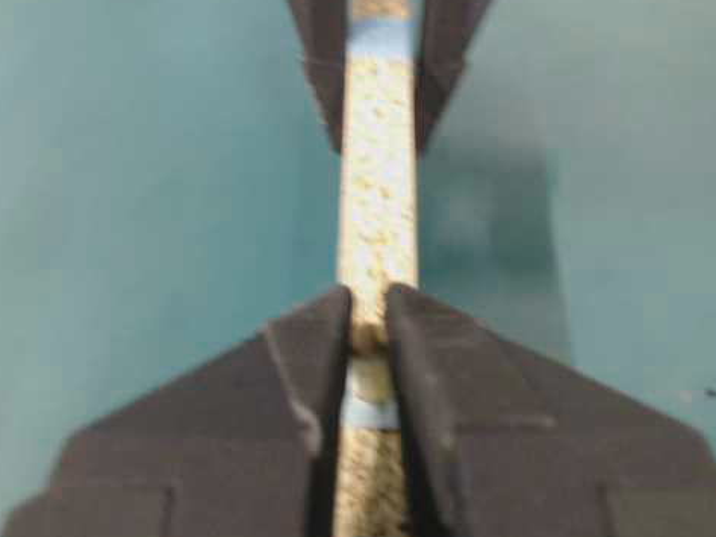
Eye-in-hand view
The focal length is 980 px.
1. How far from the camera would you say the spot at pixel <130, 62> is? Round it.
0.28 m
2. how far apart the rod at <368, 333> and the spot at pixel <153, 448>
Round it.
0.06 m
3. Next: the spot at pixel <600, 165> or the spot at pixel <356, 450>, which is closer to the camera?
the spot at pixel <356, 450>
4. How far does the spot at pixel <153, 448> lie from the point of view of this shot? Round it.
0.09 m
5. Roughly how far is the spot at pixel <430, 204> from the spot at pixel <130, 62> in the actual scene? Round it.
0.10 m
